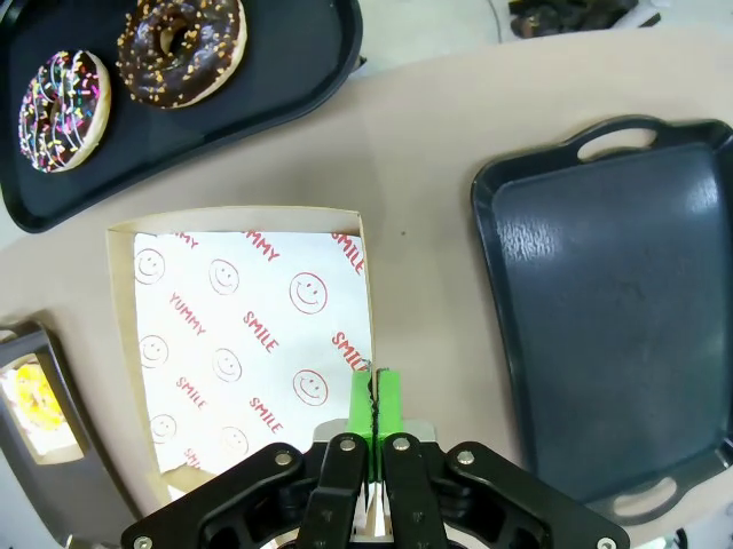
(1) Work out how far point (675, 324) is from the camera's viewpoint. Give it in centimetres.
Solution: approx. 32.5 cm
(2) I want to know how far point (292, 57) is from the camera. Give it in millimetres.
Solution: approx. 318 mm
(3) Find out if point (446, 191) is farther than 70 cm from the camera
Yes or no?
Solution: no
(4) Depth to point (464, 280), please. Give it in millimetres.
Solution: approx. 346 mm
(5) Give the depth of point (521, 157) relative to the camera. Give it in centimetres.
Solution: approx. 29.7 cm
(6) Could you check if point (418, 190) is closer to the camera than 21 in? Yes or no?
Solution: yes
